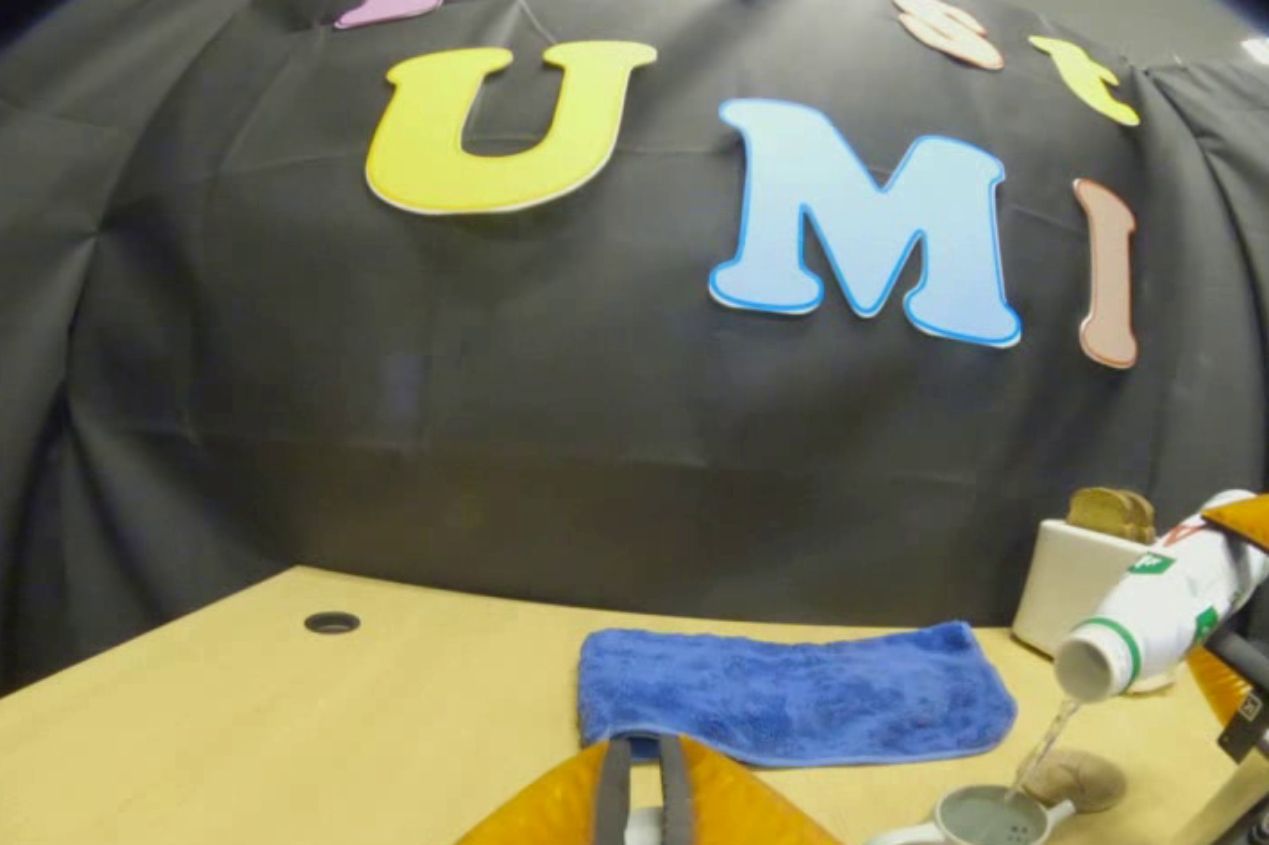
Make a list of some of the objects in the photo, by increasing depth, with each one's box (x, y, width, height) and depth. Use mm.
- blue towel: [579, 622, 436, 144]; 421 mm
- yellow letter U: [366, 41, 292, 173]; 533 mm
- blue letter M: [710, 98, 311, 250]; 578 mm

